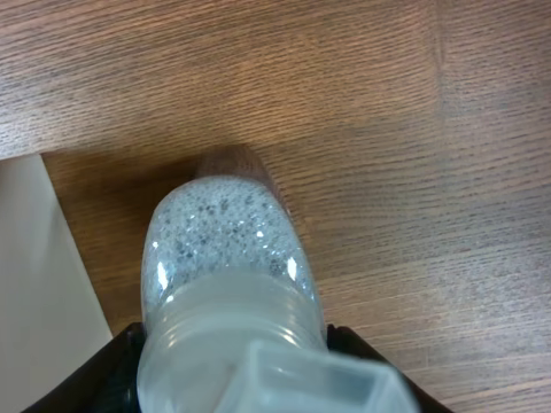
A string stretched from the spot at pixel column 330, row 321 to the spot at pixel column 147, row 57 would measure 6.7in.
Along the camera's viewing axis, the spot at pixel column 231, row 63 is 7.0in out.
The picture puts the spot at pixel column 71, row 187 at a depth of 7.3in.
Between the spot at pixel column 47, row 280 and the spot at pixel column 290, row 337, the one lying at greater depth is the spot at pixel column 47, row 280.
The spot at pixel column 330, row 321 is at a depth of 8.4in.
